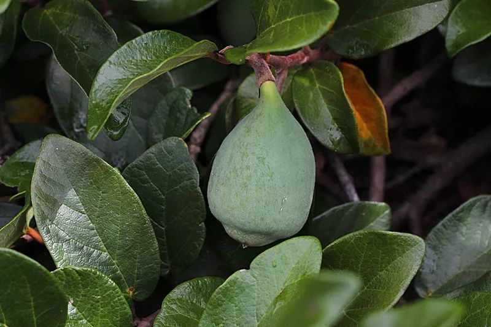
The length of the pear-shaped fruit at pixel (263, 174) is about 5.9 centimeters.
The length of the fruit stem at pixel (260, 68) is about 1.2 centimeters.
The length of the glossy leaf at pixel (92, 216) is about 7.0 centimeters.
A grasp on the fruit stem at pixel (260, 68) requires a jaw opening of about 0.6 centimeters.
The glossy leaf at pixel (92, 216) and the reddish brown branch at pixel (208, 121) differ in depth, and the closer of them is the glossy leaf.
